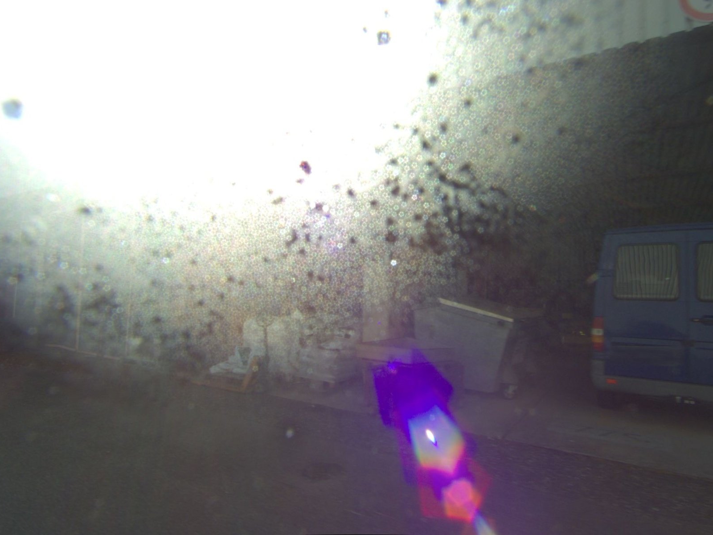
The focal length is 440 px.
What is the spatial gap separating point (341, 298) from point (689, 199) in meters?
10.8

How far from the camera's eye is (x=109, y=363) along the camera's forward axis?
8.58 m

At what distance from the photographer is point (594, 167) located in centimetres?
1141

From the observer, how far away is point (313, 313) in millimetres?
9741

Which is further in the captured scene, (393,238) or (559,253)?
(393,238)

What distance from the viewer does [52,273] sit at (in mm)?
11021

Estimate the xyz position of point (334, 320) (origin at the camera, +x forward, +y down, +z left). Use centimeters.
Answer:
(838, 98, 43)

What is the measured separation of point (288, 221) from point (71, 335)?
10.5 meters

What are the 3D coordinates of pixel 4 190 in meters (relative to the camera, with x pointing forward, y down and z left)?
(12.47, -2.12, 10.04)

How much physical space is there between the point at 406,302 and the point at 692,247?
393 centimetres

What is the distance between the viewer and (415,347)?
6223mm

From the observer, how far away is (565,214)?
49.3ft

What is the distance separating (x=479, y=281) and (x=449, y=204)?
18.1ft

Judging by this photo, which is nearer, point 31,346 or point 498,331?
point 498,331

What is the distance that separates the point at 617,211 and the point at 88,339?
15455 mm

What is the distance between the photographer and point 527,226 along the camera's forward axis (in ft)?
56.8

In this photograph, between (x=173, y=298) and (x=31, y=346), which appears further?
(x=31, y=346)

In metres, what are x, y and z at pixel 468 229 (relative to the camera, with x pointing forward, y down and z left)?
(18.72, -1.53, -4.76)

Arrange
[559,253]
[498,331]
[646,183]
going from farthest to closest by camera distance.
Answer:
1. [559,253]
2. [646,183]
3. [498,331]

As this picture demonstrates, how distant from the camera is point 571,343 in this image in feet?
39.4

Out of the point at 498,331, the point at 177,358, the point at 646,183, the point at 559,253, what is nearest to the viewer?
the point at 498,331

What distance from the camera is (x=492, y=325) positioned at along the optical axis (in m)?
6.24

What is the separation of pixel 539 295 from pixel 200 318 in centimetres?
1210
